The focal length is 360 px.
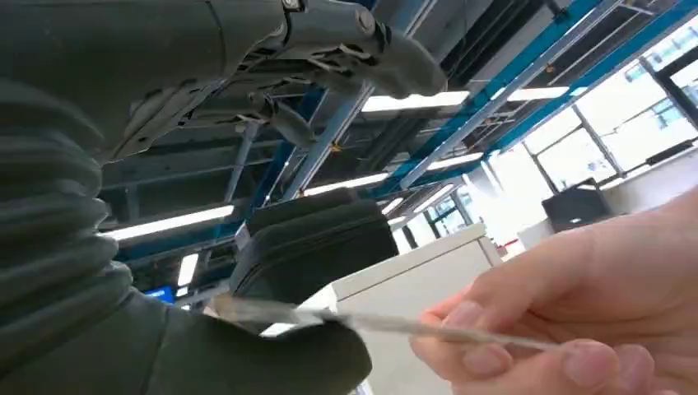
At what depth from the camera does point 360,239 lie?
49.2cm

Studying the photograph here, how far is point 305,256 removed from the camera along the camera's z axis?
0.460 meters

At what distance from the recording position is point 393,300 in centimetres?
32.3

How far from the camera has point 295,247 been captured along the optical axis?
0.459 m

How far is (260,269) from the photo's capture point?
446mm

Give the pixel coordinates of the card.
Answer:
(396, 325)

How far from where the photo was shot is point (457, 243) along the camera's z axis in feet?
1.252

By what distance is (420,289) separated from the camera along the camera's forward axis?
0.341 meters
